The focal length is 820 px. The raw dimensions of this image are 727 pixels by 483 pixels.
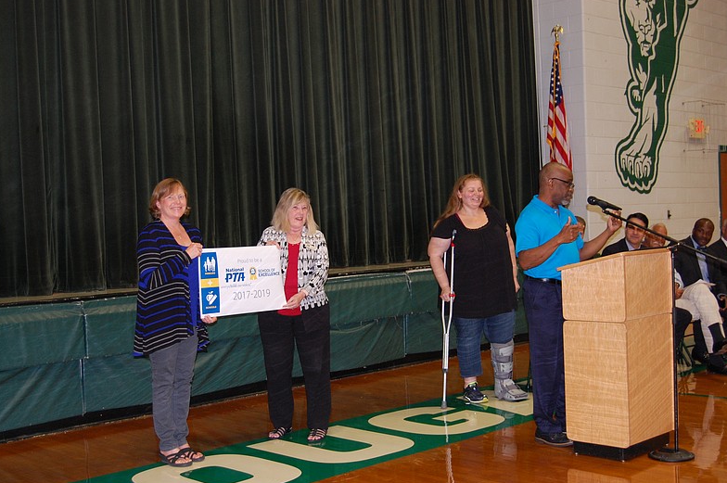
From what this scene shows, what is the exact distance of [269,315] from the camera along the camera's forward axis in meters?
4.78

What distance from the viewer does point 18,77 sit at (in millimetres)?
5473

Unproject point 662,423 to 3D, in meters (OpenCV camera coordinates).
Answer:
(1.56, 0.95, 4.27)

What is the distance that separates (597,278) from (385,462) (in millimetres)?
1451

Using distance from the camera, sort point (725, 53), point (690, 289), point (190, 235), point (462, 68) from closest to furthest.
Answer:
1. point (190, 235)
2. point (690, 289)
3. point (462, 68)
4. point (725, 53)

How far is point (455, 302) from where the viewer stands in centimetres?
557

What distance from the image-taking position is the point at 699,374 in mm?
6414

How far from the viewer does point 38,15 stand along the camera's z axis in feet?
18.4

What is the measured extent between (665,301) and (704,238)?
278 cm

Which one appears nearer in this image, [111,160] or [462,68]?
[111,160]

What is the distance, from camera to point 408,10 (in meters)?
8.00

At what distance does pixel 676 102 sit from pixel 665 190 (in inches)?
46.5

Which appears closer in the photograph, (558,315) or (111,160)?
(558,315)

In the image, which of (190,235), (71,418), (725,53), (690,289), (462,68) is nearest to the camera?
(190,235)

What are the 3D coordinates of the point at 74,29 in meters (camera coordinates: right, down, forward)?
(-2.03, -1.49, 5.76)

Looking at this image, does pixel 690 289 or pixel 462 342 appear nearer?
pixel 462 342

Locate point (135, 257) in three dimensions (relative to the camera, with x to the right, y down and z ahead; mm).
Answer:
(-1683, 117, 6056)

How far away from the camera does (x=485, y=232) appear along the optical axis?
215 inches

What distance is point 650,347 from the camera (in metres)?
4.18

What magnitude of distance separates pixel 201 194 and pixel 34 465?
2.60 m

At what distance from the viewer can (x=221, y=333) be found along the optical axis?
5875 mm

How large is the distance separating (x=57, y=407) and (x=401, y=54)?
460 cm

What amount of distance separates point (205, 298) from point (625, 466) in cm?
235
